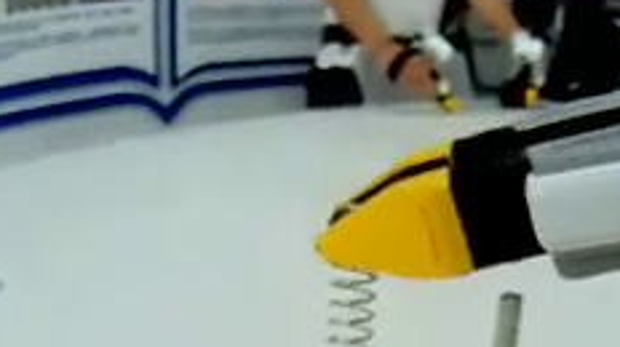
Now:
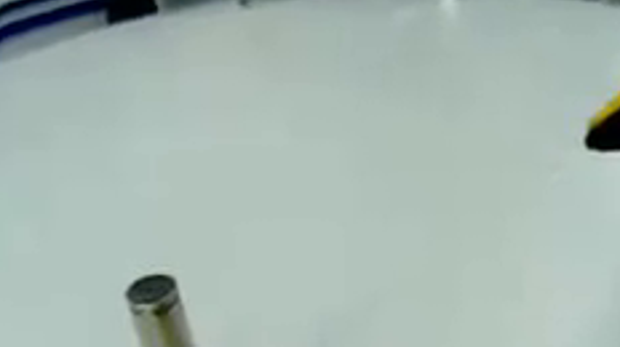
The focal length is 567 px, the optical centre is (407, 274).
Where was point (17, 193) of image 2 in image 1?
[314, 238]
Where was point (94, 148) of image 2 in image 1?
hidden
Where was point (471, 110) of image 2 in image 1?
out of view
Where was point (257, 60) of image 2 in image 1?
hidden
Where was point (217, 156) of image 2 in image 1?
hidden
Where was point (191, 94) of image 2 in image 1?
hidden
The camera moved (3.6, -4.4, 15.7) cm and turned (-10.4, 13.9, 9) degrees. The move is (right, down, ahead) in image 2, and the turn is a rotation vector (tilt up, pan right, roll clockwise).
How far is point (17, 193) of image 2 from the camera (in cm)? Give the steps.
Same point in image 1: (314, 238)
Lens distortion: too large to triangulate
Estimated depth: about 29.3 cm
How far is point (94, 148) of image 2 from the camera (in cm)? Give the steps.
Same point in image 1: hidden, so can't triangulate
Estimated depth: about 35.0 cm
